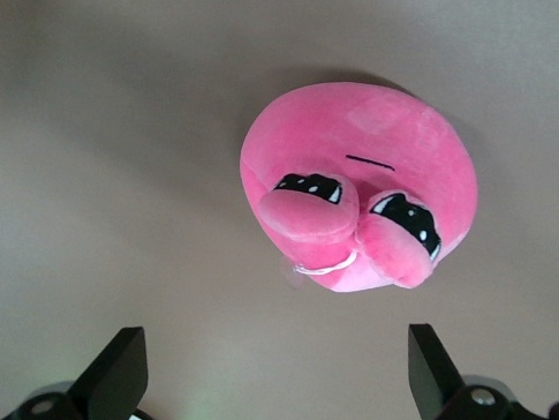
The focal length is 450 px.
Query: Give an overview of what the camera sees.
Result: A pink plush toy lies on a plain greyish-beige surface, with soft shadows around it. Two black gripper fingers reach in from the bottom corners, and the toy is not between them.
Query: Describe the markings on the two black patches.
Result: Each black patch has small white spots and a white area near a corner.
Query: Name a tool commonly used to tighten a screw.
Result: A screwdriver
Query: Work out how far the toy at column 360, row 187 is from the camera's viewpoint. Measure in centimeters. Round it.
Result: 29
Query: Width across the toy at column 360, row 187, please. Measure in centimeters. Round it.
Result: 18
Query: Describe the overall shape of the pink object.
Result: It is a rounded, roughly oval shape with two puffy bulges on its lower part.
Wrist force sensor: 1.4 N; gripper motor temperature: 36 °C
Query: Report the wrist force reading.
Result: 1.4 N
